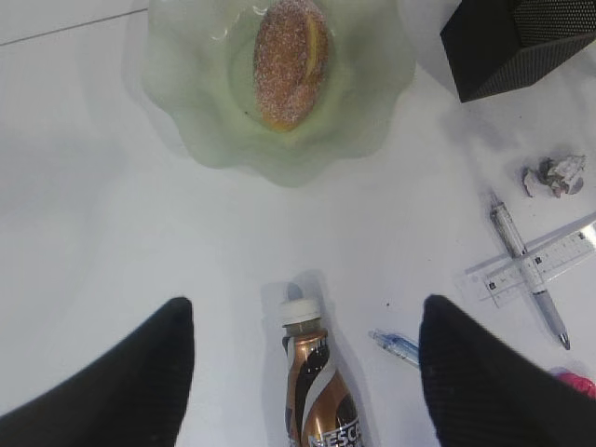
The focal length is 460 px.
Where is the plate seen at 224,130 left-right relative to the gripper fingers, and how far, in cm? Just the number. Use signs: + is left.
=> 6.9
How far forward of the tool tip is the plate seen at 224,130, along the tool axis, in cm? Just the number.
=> 29.8
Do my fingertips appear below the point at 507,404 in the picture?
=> no
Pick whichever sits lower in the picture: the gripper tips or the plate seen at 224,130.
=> the gripper tips
